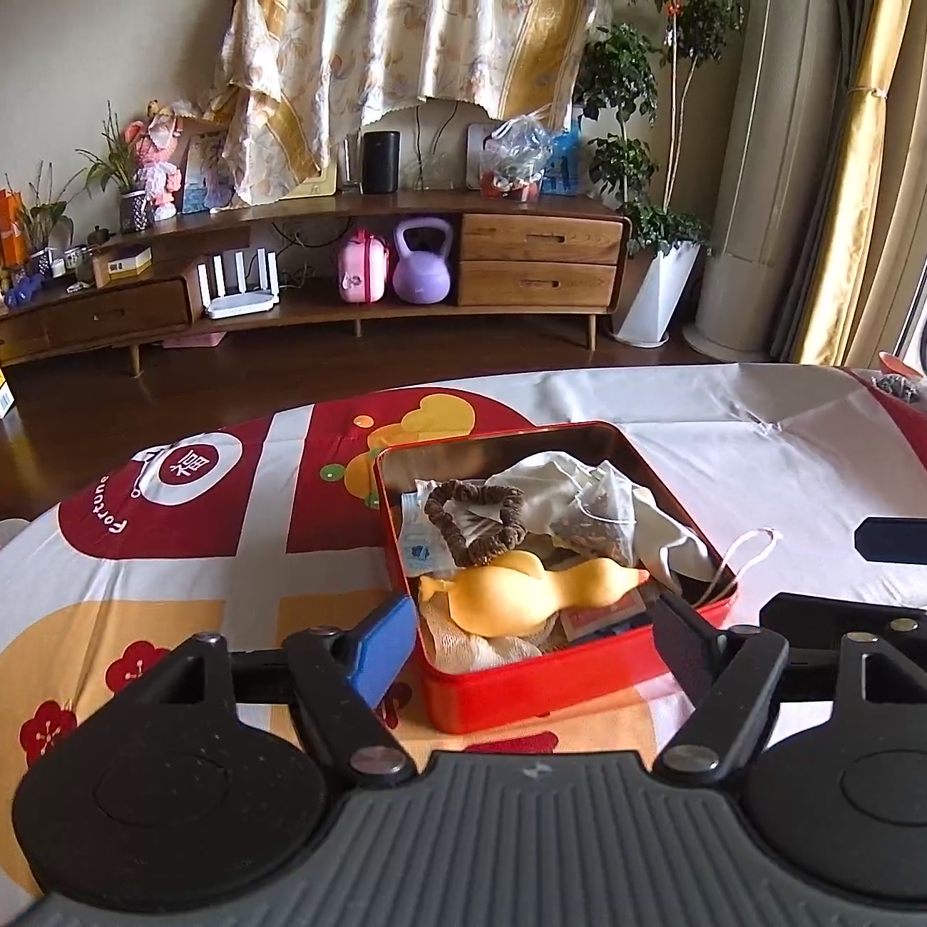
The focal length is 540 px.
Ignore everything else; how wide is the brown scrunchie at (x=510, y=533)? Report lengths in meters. Approximately 0.053 m.
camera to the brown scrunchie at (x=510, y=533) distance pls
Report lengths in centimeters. It's 28.5 cm away.
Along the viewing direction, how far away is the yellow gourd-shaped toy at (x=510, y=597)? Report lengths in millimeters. Estimated at 269 mm.
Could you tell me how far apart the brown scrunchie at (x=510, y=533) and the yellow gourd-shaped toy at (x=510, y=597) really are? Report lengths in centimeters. Looks like 3.5 cm.
